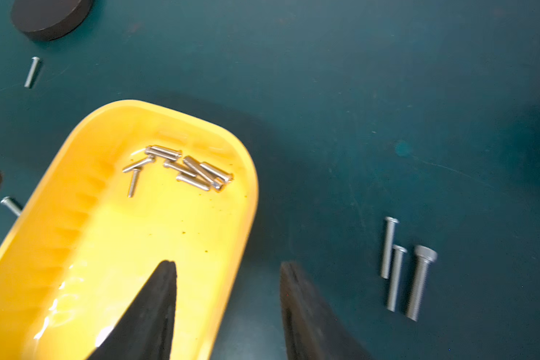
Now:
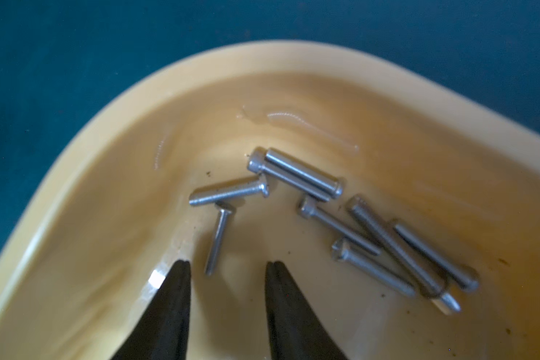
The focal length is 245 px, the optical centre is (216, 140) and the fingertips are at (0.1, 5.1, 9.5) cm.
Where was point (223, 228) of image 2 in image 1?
[135, 177]
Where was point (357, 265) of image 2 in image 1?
[186, 182]
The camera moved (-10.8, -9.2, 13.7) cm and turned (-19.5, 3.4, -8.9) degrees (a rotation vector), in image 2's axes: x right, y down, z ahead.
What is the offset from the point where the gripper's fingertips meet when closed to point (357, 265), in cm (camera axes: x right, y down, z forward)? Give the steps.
Same point in image 1: (186, 182)
Lens distortion: small
Without the rotation = (186, 182) rotated by (19.5, -3.4, 8.9) degrees = (171, 92)
Shift in x = 171 − 357 = -186 px
Pixels from centre = 171 − 216 = -45 px
Depth = (focal length × move right − pixels from centre × move ahead) / shift = (245 × (-10.8) − (-45) × 13.7) / (-186) = (-2646 − (-616.5)) / (-186) = -2029.5 / (-186) = 10.9 cm
Right of the camera ≈ 6.3 cm
Down from the camera ≈ 5.2 cm
From the fingertips = (right, down, depth) − fingertips = (6.3, 5.2, 10.9) − (0.1, 5.1, 9.5) = (6.2, 0.1, 1.4) cm
Between the fingers? no
